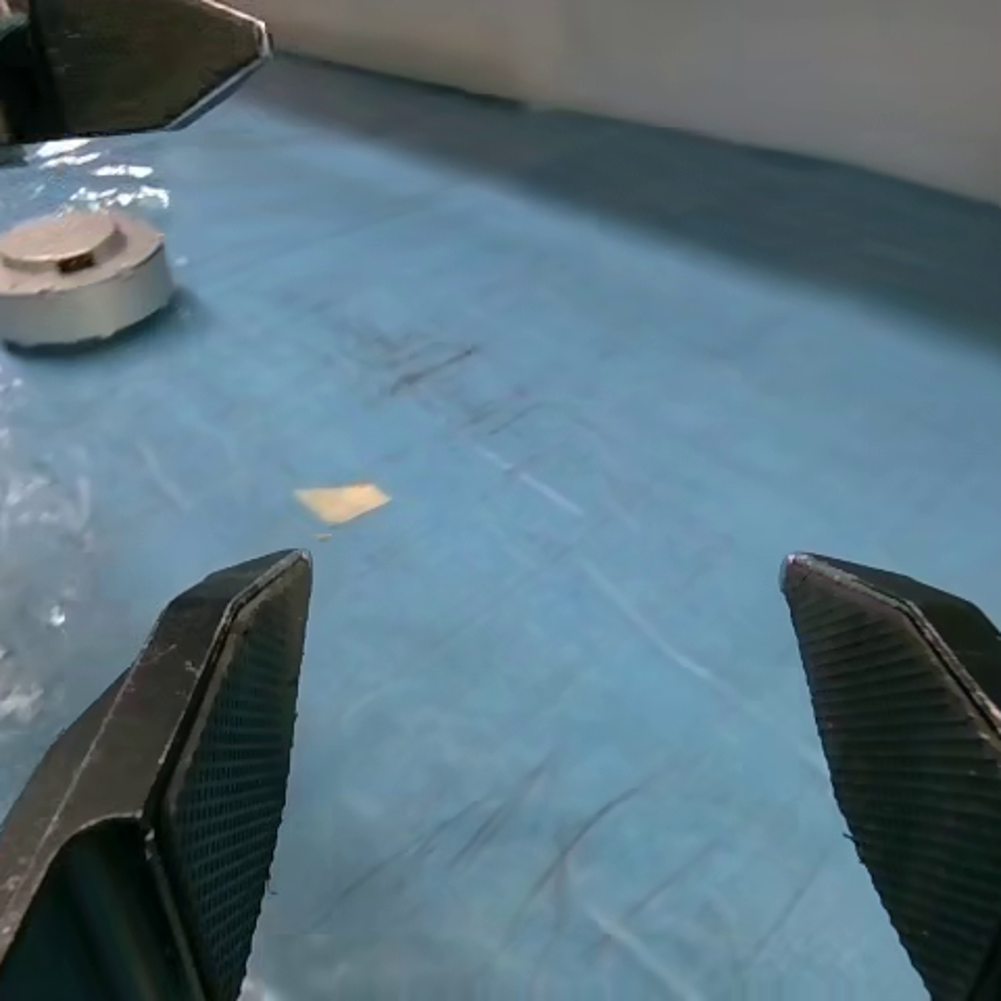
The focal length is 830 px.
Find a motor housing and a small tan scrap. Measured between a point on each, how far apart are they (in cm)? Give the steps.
Motor housing: pixel (67, 280), depth ≈ 38.8 cm
Small tan scrap: pixel (343, 503), depth ≈ 30.4 cm
Gap across the image ≈ 17.7 cm
Depth gap = 38.8 - 30.4 = 8.4 cm
Total distance = sqrt(gap across the image^2 + depth gap^2) = sqrt(17.7^2 + 8.4^2) = 19.6 cm
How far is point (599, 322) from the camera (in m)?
0.413
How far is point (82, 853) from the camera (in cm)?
5.8
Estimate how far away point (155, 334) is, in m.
0.416
